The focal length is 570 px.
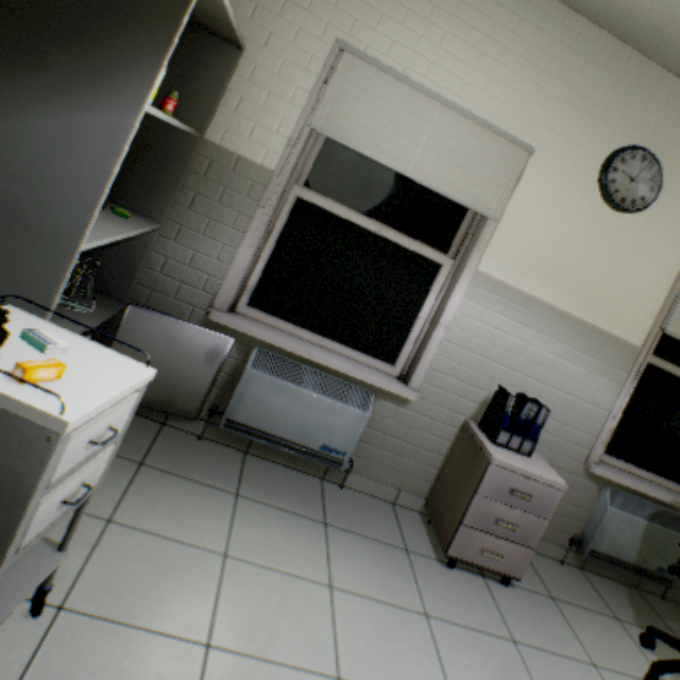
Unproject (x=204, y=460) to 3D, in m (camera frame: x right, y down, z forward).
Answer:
(-0.72, 0.63, 3.38)

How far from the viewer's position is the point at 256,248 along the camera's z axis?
11.1 feet

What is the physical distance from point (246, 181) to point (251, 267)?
0.52m

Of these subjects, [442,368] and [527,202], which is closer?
[527,202]

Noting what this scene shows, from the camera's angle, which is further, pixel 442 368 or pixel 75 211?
pixel 442 368

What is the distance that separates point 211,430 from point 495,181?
2270 mm

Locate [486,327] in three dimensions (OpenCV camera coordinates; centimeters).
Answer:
(96, -9, 358)

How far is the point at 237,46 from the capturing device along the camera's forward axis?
2841 millimetres

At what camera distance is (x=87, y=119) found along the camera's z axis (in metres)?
1.84

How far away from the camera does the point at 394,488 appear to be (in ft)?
12.5

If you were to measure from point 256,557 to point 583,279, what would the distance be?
2502 millimetres

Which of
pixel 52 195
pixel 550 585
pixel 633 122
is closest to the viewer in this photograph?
pixel 52 195

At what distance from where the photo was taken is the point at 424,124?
3155 mm

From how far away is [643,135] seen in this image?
3.31 meters

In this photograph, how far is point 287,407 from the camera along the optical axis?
137 inches

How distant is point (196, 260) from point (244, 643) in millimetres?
1934

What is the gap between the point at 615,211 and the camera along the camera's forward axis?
3.42m

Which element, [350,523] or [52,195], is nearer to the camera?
[52,195]

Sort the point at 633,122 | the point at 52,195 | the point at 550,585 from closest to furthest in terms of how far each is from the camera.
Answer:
the point at 52,195 → the point at 633,122 → the point at 550,585

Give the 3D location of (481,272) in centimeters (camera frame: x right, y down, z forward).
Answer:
(91, -44, 348)

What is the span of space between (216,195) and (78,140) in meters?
1.41

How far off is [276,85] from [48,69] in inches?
60.6

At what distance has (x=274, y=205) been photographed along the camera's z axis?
3.27 meters
